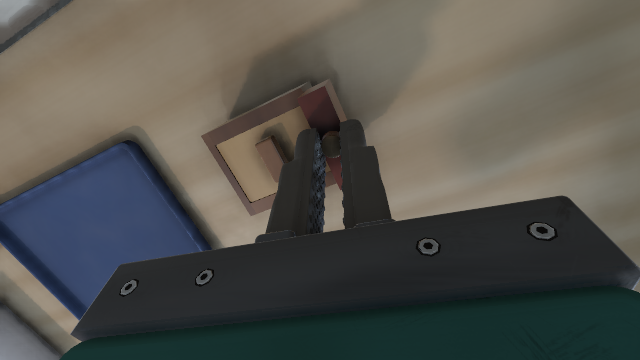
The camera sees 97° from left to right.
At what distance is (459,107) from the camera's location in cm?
20.5

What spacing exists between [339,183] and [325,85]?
0.176 ft

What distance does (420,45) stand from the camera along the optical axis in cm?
19.1

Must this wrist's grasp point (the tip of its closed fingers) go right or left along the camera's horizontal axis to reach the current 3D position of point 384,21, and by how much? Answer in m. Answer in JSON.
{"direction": "right", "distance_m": 0.036}

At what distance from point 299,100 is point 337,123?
0.023 m

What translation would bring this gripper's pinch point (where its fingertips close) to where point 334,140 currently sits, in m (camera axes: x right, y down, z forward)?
(0.001, 0.001, -0.008)

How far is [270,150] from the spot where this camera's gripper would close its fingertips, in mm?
43

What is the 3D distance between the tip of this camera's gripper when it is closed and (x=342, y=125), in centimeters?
1.3

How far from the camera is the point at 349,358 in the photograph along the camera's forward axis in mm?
45

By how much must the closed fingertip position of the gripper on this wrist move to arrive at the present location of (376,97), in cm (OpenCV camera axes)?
(3.4, -3.9, 5.6)

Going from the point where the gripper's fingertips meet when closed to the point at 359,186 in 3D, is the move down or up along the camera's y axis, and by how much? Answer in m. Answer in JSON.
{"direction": "down", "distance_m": 0.023}

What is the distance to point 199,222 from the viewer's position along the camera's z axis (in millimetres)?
265

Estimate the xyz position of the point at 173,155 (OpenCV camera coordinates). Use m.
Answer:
(-0.122, -0.020, 0.239)

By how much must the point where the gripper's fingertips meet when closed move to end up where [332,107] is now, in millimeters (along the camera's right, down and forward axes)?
(0, -16, -5)

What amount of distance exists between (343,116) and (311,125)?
1.30 inches

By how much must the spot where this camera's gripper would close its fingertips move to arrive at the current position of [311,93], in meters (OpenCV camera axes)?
(-0.011, -0.023, -0.007)

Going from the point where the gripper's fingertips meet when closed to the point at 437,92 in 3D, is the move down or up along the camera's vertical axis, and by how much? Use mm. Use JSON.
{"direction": "up", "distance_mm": 41}

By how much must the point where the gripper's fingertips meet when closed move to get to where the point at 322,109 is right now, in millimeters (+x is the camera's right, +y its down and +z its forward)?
(-5, -16, -4)

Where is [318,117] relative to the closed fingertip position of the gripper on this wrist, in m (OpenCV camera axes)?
(-0.007, -0.012, -0.002)

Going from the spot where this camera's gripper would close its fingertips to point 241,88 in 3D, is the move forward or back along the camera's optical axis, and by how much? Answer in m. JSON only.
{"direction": "forward", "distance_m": 0.061}
